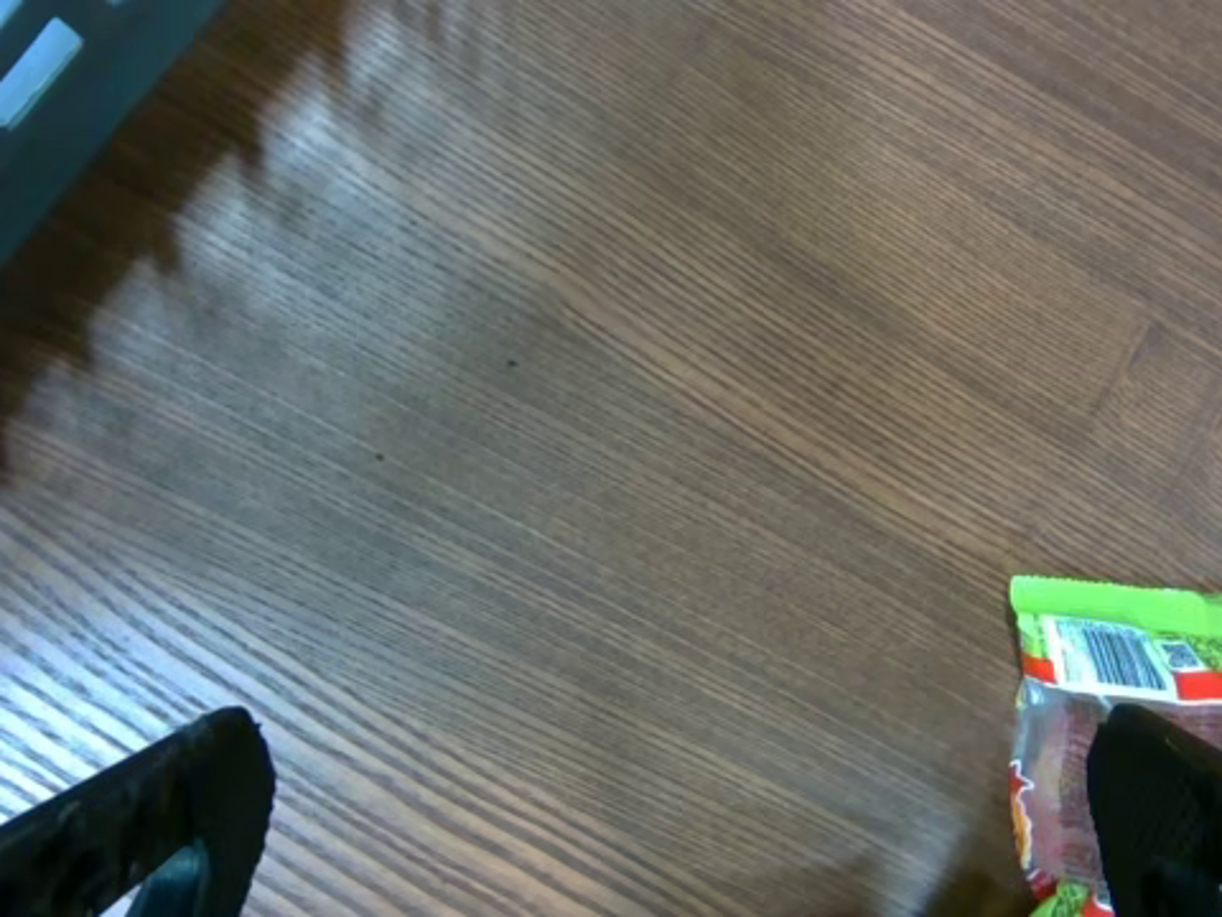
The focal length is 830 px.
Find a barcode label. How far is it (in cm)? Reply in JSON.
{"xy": [1108, 661], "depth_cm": 25.5}
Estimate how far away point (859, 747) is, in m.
0.250
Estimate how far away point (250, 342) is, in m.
0.234
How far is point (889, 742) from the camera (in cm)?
25.1
